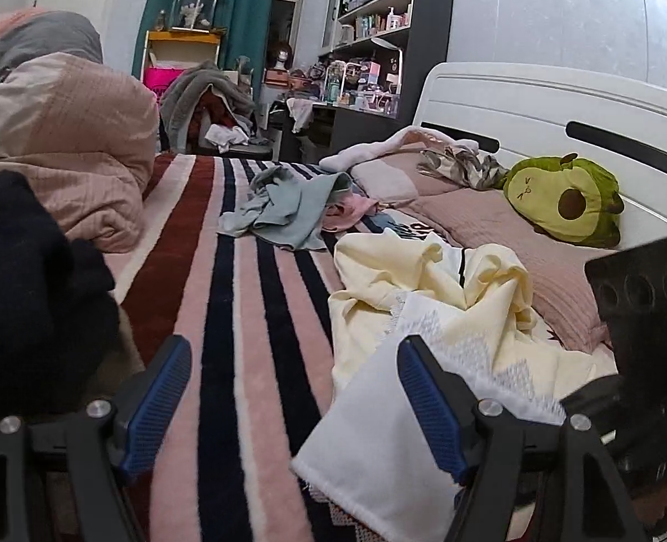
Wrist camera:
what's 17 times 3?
it's 51
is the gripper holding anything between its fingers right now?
no, nothing's gripped
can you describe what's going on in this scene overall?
it's a messy bedroom seen from over a bed, with clothes and fabric scattered on a striped cover. there are pillows and a plush against a white headboard, and a bundle of pink bedding on the left. in the back there's a chair piled with clothes and a cluttered desk with shelves.
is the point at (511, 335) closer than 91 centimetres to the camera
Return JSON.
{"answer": true}
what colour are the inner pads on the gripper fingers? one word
blue
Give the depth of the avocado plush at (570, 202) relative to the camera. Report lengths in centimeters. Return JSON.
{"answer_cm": 71.8}
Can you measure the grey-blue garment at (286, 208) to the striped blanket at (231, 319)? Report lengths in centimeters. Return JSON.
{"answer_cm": 33.3}
